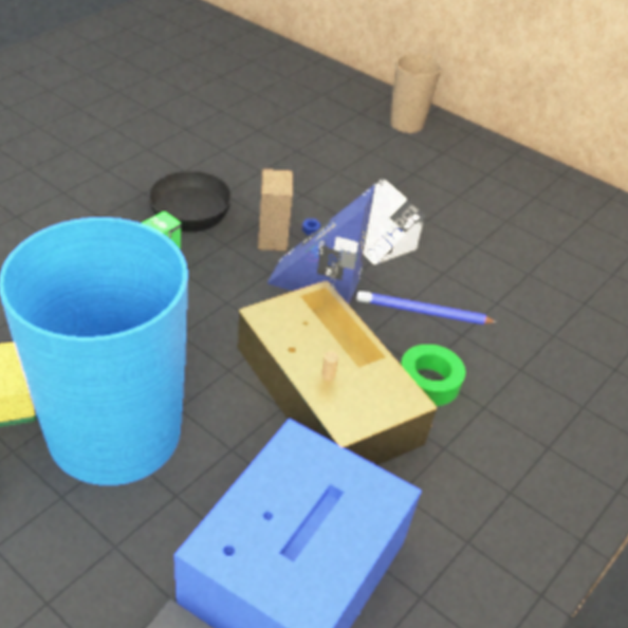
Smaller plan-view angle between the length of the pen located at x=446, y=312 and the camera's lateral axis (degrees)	10 deg
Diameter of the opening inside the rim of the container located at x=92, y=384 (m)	0.12 meters
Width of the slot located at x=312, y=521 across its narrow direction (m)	0.01 meters
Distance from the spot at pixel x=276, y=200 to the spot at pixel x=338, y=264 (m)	0.09 meters
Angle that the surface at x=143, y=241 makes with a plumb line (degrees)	1 deg
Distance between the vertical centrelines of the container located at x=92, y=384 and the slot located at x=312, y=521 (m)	0.19 meters
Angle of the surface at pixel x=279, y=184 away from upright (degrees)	88 deg
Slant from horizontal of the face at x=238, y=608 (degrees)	89 deg
